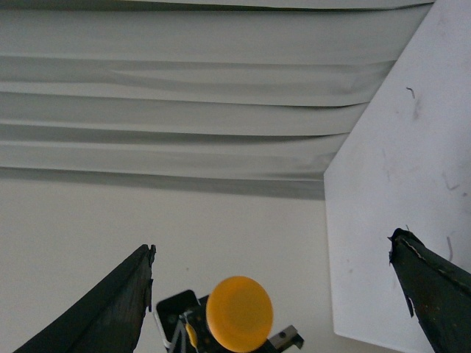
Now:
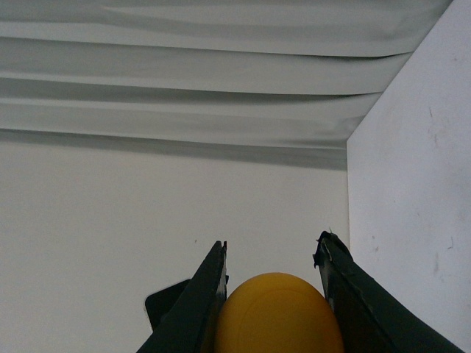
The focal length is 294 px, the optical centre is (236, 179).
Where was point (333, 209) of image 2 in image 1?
[314, 235]
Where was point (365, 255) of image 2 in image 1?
[342, 277]
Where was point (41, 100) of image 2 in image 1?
[48, 141]
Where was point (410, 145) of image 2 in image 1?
[371, 179]
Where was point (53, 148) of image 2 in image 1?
[53, 184]
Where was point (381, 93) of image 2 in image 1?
[348, 133]
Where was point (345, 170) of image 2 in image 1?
[323, 200]
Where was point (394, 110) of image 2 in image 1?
[359, 149]
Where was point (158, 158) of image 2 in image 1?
[152, 191]
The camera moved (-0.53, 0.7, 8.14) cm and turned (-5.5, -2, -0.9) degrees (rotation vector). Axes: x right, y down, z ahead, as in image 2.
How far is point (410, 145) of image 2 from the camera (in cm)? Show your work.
Match in image 1: (371, 179)
Lens distortion: small
Without the rotation = (371, 179) rotated by (5.5, 2, 0.9) degrees = (384, 153)
Parallax in x = 384 − 410 = -26 px
Pixels from centre = 384 − 236 = 148 px
Depth = (focal length × move right − pixels from centre × move ahead) / parallax = (294 × (-0.53) − 148 × 8.14) / (-26) = (-155.82 − 1204.72) / (-26) = -1360.54 / (-26) = 52.3 cm
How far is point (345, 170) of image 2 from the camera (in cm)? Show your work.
Match in image 1: (323, 200)
Lens distortion: small
Without the rotation = (323, 200) rotated by (5.5, 2, 0.9) degrees = (334, 173)
Parallax in x = 334 − 345 = -11 px
Pixels from centre = 334 − 236 = 98 px
Depth = (focal length × move right − pixels from centre × move ahead) / parallax = (294 × (-0.53) − 98 × 8.14) / (-11) = (-155.82 − 797.72) / (-11) = -953.54 / (-11) = 86.7 cm
